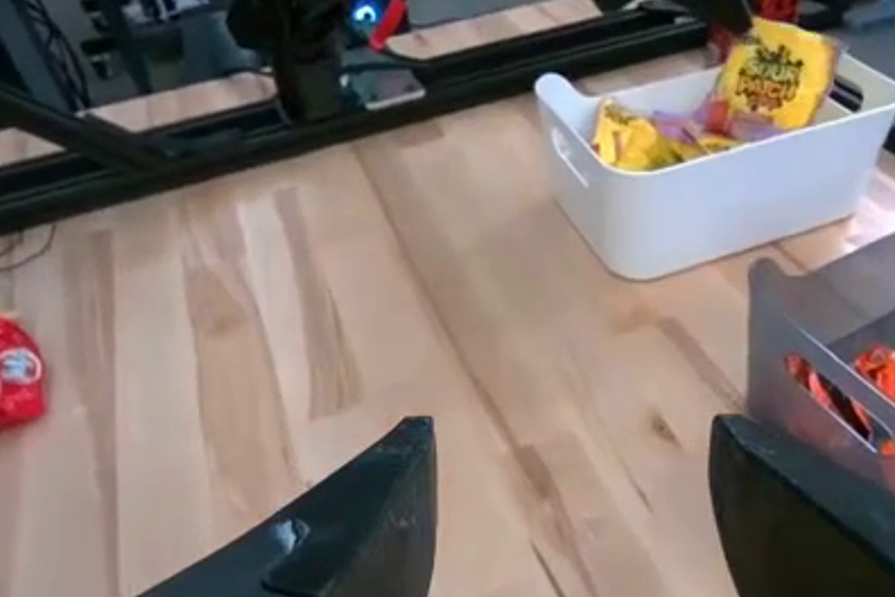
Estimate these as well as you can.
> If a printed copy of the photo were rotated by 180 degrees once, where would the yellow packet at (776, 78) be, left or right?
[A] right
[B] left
[B]
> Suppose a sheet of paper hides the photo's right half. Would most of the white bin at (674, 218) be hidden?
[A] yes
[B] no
[A]
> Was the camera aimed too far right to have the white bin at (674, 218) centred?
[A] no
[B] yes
[A]
